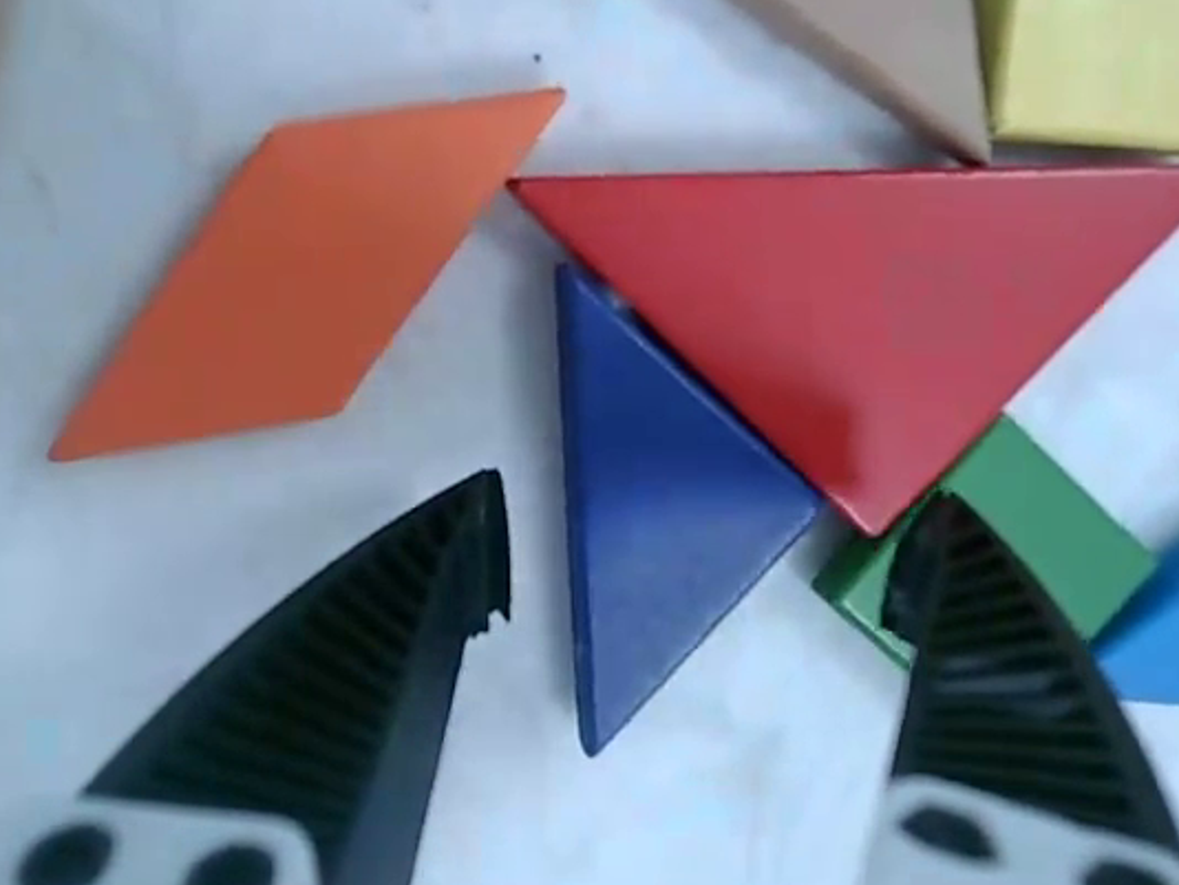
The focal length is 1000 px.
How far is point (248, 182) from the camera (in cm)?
11.6
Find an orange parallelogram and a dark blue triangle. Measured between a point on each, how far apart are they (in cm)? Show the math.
Orange parallelogram: pixel (301, 272), depth ≈ 11.8 cm
Dark blue triangle: pixel (659, 488), depth ≈ 13.0 cm
Difference across the image ≈ 5.1 cm
Depth difference = 13.0 − 11.8 = 1.2 cm
Distance = √(difference across the image² + depth difference²) = √(5.1² + 1.2²) = 5.2 cm
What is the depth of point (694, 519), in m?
0.131
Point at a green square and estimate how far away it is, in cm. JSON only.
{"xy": [1054, 526], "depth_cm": 13.6}
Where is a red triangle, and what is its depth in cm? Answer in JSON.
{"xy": [890, 303], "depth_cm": 12.7}
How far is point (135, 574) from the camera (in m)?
0.126
